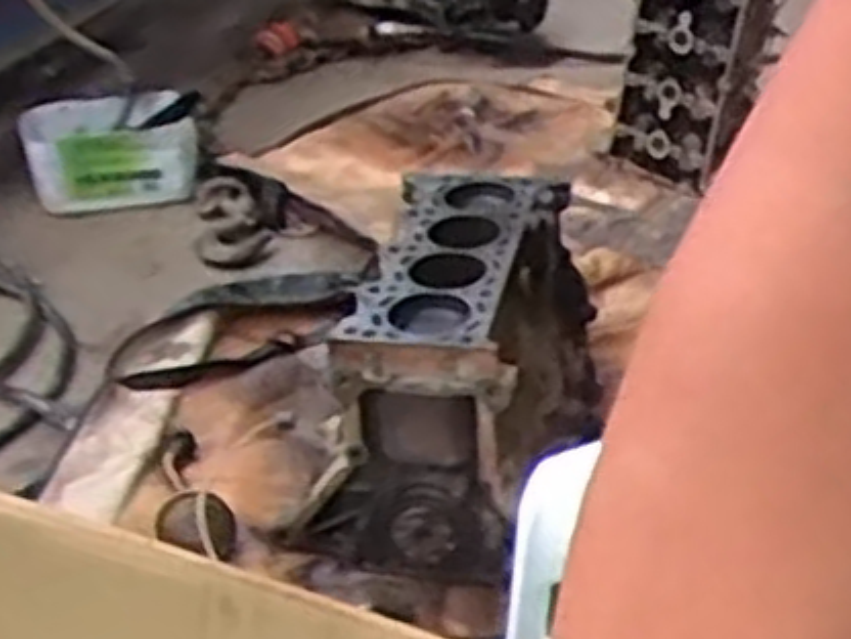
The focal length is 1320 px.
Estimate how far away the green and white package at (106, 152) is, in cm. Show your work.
Edges: (25, 158), (199, 139)
Physical span: about 23.4 cm
Apparent span = sqrt((199 - 25)^2 + (158 - 139)^2) = 175 px
Depth = focal length * physical span / apparent span = 1320 * 23.4 / 175 = 176.5 cm
